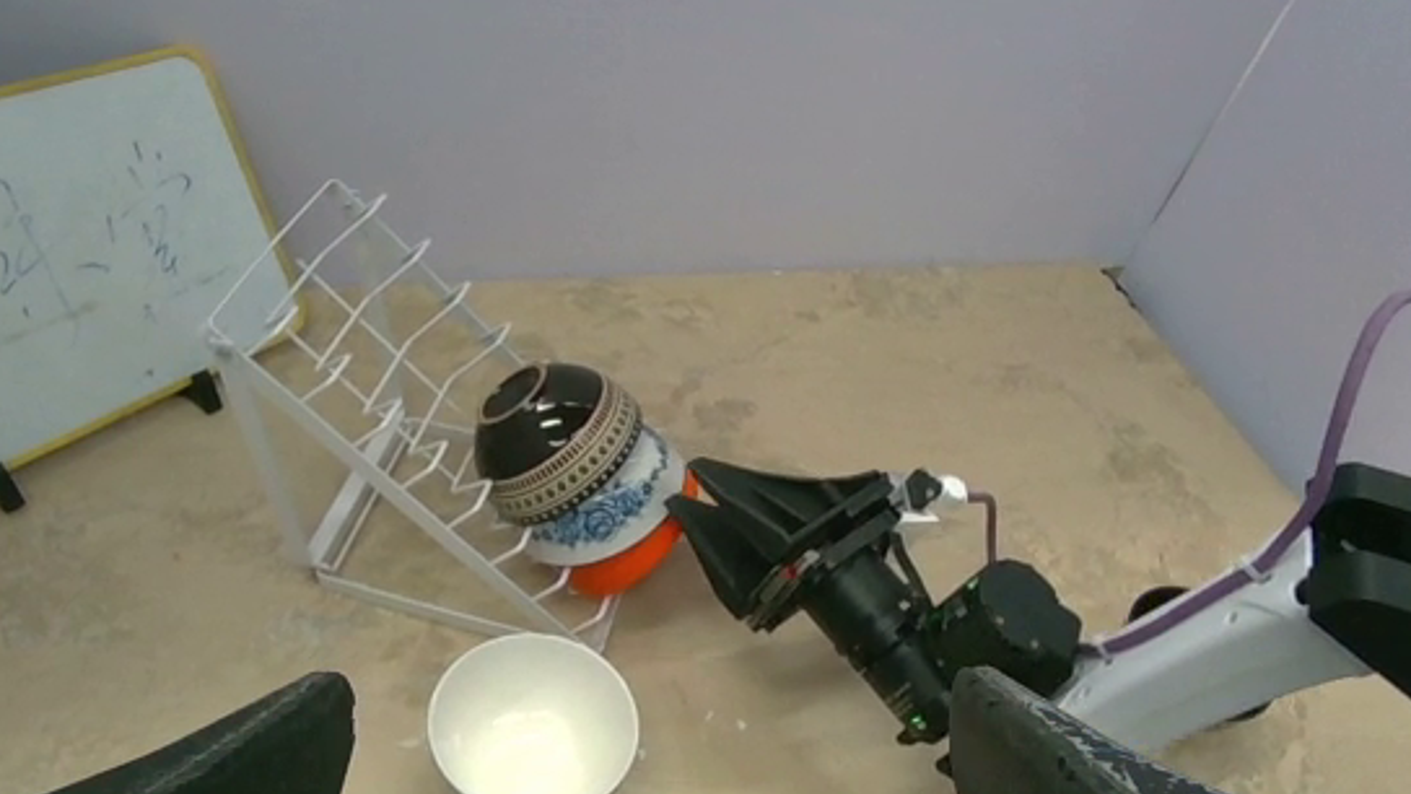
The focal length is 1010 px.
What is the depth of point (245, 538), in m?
0.679
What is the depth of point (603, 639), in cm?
68.3
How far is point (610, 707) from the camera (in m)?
0.599
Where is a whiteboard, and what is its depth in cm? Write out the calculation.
Pixel: (60, 224)
Edge pixels: (11, 89), (90, 430)
Span in pixels = sqrt((90 - 11)**2 + (430 - 89)**2) = 350 px
Actual span ~ 21.6 cm
Depth = focal length * actual span / span in pixels = 1010 * 21.6 / 350 = 62.3 cm
